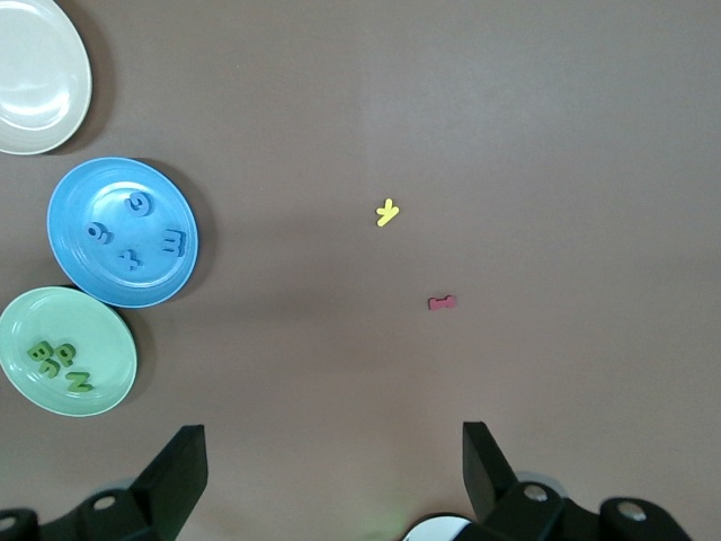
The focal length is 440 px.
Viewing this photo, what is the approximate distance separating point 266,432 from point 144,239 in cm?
33.1

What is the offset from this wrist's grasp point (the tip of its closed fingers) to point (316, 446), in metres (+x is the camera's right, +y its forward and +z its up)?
(-0.061, 0.500, -0.207)

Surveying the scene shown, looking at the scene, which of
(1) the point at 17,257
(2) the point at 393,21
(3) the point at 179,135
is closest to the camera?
(2) the point at 393,21

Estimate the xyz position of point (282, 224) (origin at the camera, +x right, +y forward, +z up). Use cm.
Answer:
(-10.7, 57.8, 6.3)

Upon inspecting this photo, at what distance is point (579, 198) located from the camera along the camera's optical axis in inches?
21.90

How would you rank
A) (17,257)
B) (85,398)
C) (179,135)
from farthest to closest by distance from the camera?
(85,398)
(17,257)
(179,135)

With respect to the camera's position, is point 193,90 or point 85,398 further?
point 85,398

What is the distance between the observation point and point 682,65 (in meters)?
0.51

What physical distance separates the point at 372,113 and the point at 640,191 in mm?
355

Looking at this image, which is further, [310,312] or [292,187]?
[310,312]

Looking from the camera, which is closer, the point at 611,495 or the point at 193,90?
the point at 193,90

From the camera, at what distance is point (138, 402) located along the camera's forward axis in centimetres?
65.5

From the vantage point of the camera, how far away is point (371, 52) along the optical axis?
1.707 feet

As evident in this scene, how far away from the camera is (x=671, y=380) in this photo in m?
0.62

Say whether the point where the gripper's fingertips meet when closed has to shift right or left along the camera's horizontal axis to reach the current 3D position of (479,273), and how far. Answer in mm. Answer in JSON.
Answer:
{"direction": "right", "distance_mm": 167}

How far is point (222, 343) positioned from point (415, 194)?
1.121 feet

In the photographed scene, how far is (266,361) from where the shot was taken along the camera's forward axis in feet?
2.07

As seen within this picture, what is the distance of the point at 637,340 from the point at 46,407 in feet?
2.81

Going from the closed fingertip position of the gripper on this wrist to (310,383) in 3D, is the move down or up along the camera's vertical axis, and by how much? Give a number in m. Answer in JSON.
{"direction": "down", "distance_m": 0.103}

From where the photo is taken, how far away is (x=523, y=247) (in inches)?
22.63

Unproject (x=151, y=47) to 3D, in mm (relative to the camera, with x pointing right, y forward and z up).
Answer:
(-258, 527, 274)

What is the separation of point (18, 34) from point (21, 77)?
47 mm

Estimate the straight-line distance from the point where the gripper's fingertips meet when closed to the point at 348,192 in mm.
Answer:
432

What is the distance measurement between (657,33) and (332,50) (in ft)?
1.25

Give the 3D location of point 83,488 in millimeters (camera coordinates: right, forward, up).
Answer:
(-452, 699, -351)

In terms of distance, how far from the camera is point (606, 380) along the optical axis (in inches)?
24.44

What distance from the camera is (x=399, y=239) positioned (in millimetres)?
578
